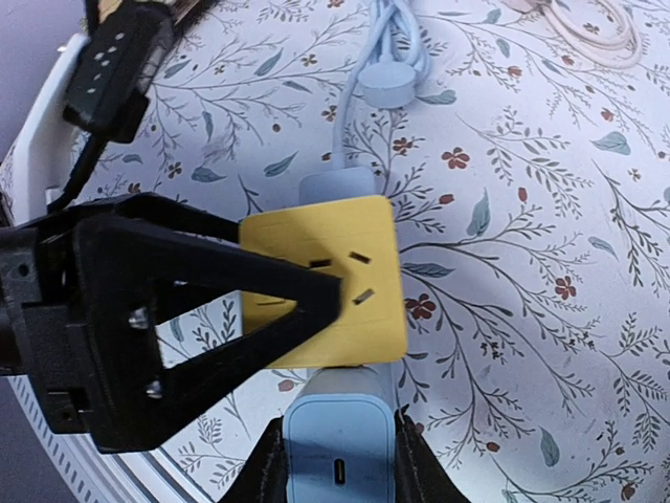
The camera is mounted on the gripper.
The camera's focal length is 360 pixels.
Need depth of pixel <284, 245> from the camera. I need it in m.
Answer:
About 0.129 m from the camera.
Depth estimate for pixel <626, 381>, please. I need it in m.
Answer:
The depth is 0.154 m.
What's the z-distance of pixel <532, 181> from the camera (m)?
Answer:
0.199 m.
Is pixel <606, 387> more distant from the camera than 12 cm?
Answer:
yes
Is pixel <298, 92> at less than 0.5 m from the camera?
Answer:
yes
